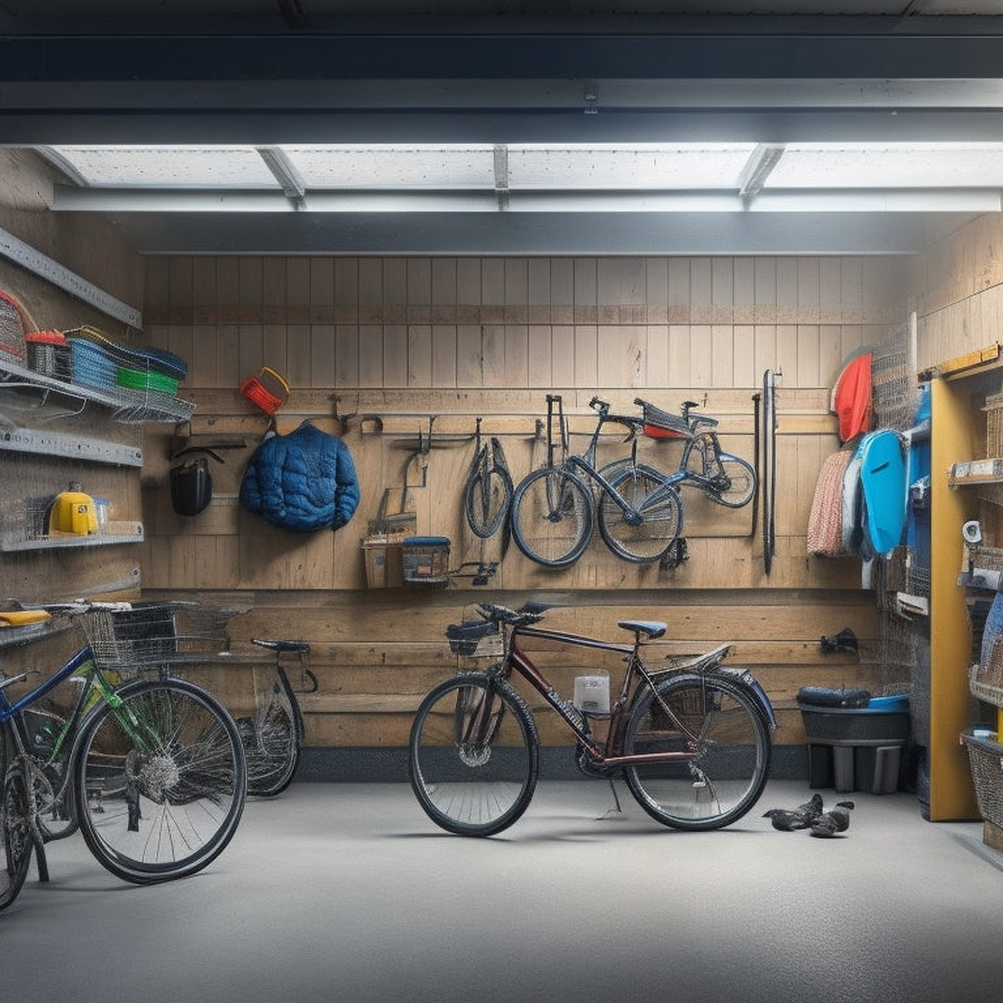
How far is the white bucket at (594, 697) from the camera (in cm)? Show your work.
Edges: (592, 674), (592, 714)
Physical size ≈ 21.6 cm
Apparent size = 714 - 674 = 40 px
Focal length ≈ 1060 px
Distance = focal length × physical size / apparent size = 1060 × 21.6 / 40 = 572.4 cm
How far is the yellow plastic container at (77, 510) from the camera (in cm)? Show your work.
Edges: (74, 483), (74, 536)
Physical size ≈ 22.7 cm
Apparent size = 536 - 483 = 53 px
Distance = focal length × physical size / apparent size = 1060 × 22.7 / 53 = 454.0 cm
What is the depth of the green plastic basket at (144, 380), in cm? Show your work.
Edges: (117, 376), (179, 385)
Physical size ≈ 29.1 cm
Apparent size = √((179 - 117)² + (385 - 376)²) = 63 px
Distance = focal length × physical size / apparent size = 1060 × 29.1 / 63 = 489.6 cm
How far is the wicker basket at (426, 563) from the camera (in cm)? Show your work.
Edges: (401, 560), (449, 560)
Physical size ≈ 25.9 cm
Apparent size = 449 - 401 = 48 px
Distance = focal length × physical size / apparent size = 1060 × 25.9 / 48 = 572.0 cm
